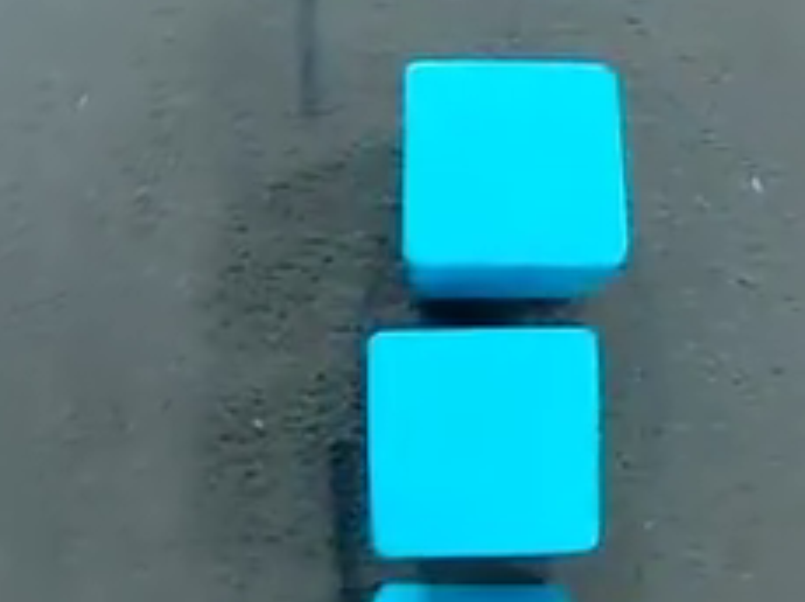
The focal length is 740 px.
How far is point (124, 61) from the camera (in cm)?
12.9
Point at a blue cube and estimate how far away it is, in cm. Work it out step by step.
Location: (512, 145)
Edges: (404, 180), (624, 180)
Apparent size = 624 - 404 = 220 px
True size ≈ 3.0 cm
Depth = focal length * true size / apparent size = 740 * 3.0 / 220 = 10.1 cm
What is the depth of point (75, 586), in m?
0.123
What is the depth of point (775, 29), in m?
0.128
